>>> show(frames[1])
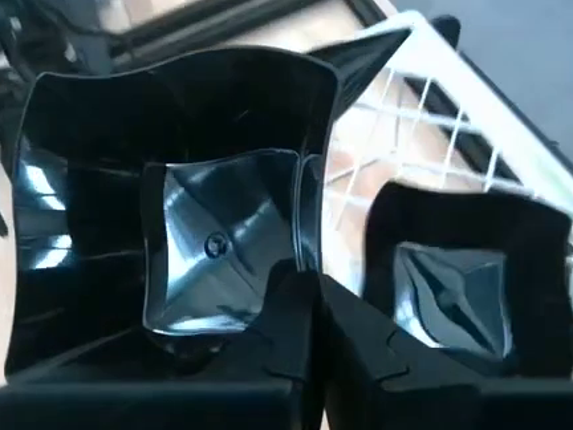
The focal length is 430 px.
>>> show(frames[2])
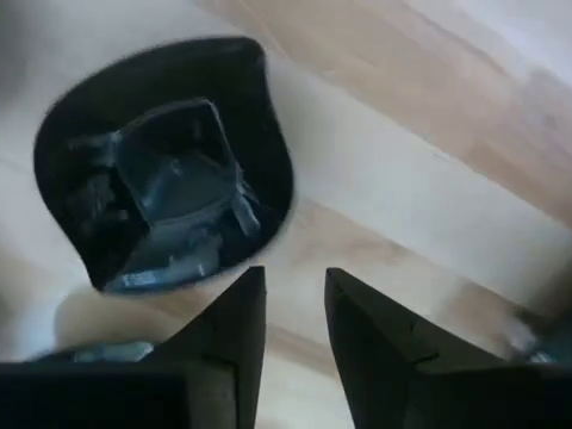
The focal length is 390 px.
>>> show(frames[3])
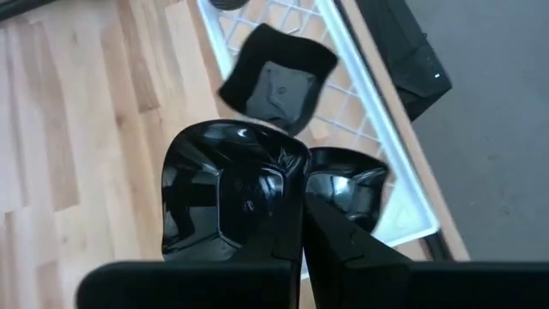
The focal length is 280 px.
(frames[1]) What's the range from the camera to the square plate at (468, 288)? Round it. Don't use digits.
Twenty-one centimetres.
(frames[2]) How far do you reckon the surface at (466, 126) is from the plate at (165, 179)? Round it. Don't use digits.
Eleven centimetres.
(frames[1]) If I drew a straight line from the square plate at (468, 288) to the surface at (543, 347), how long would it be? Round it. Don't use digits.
Four centimetres.
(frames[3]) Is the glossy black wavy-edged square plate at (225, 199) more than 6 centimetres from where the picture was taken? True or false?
True.
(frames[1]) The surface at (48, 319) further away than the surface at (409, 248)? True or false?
False.
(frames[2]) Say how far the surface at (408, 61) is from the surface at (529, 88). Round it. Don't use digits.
Four centimetres.
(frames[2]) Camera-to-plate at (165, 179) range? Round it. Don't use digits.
Twelve centimetres.
